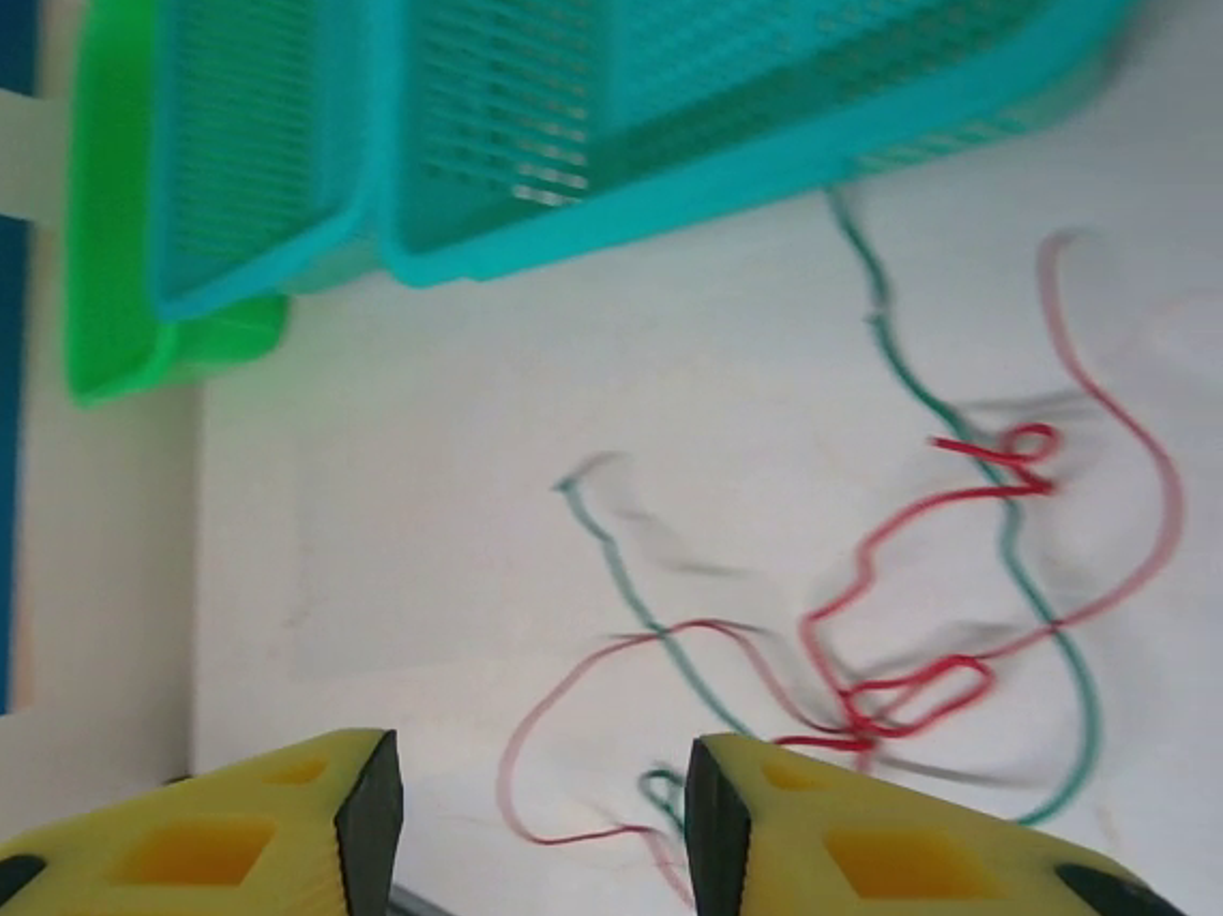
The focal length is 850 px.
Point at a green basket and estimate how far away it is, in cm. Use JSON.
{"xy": [228, 340], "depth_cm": 59.2}
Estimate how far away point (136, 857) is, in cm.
6.6
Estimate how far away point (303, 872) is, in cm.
6.3
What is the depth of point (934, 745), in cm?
27.0
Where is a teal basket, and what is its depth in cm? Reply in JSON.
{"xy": [586, 104], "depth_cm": 37.8}
